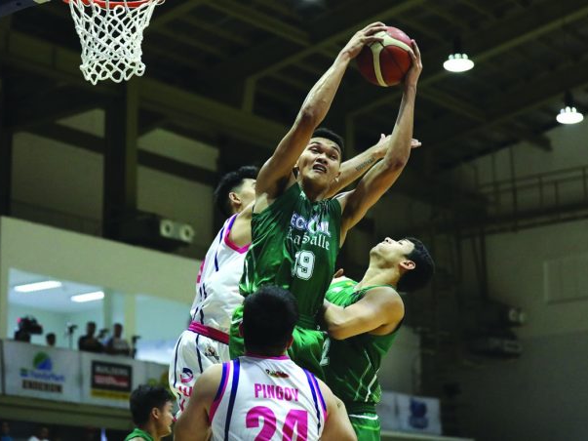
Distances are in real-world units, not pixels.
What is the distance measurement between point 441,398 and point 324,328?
2641 cm

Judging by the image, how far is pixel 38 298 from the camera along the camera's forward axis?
26.7 metres

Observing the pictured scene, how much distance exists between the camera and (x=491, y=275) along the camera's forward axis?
3254cm

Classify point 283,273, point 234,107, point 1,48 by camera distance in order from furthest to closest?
point 234,107 → point 1,48 → point 283,273

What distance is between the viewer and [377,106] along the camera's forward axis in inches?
1135

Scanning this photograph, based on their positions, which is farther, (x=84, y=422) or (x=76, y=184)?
(x=76, y=184)

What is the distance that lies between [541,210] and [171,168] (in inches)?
412

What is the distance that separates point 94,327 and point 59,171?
496 cm

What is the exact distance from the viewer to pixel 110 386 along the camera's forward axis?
21538 mm

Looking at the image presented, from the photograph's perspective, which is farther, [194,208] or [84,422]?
[194,208]

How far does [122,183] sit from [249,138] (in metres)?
3.63

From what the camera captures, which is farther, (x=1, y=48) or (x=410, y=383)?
(x=410, y=383)

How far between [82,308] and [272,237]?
22964 mm

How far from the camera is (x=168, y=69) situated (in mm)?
26233

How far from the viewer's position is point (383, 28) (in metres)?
5.94

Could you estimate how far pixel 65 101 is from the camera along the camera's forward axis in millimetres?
23698

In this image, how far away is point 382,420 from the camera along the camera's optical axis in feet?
84.6

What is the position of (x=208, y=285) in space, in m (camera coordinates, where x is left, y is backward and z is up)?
(0.53, -6.89, -0.40)

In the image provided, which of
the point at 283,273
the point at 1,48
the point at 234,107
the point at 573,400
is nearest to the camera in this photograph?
the point at 283,273

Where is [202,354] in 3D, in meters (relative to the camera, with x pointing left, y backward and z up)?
(0.57, -6.88, -0.83)

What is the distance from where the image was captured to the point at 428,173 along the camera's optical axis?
3204 cm

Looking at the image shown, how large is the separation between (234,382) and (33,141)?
69.9ft

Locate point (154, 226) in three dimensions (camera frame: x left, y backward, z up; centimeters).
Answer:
(290, -2318, -13)
